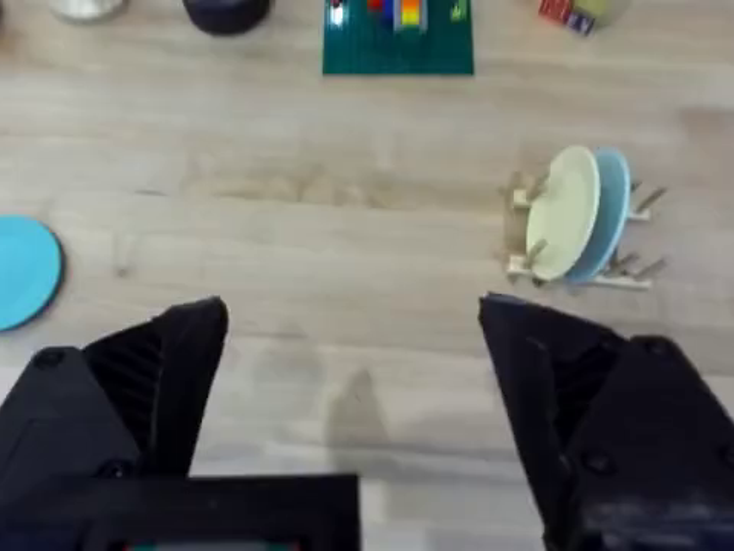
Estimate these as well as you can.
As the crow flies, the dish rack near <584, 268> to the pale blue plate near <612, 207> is fifty-three millimetres.
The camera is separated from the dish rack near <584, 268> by four hundred fifty-five millimetres.
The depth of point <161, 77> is five hundred eighty-seven millimetres.
